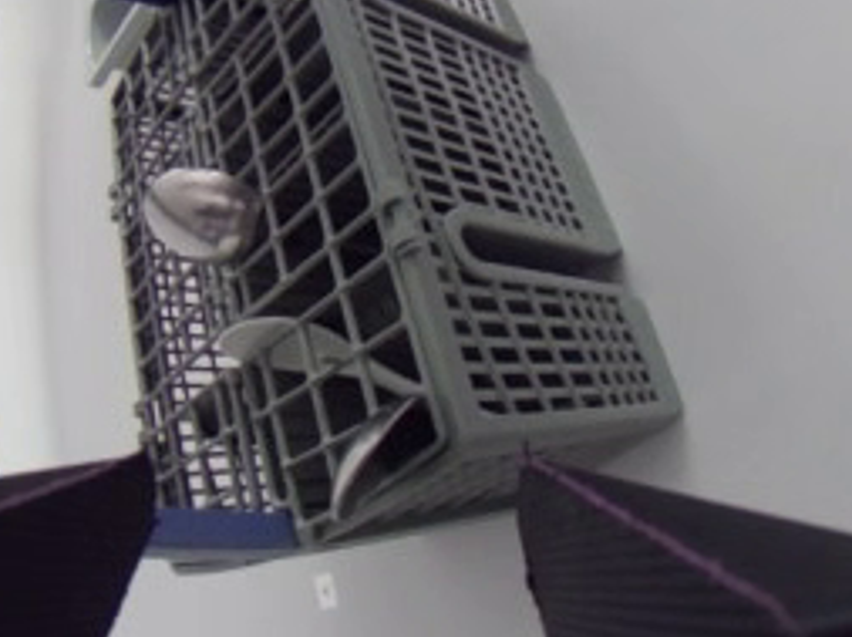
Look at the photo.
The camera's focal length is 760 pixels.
the utensil located at (200, 203)_width (inches): 1.3
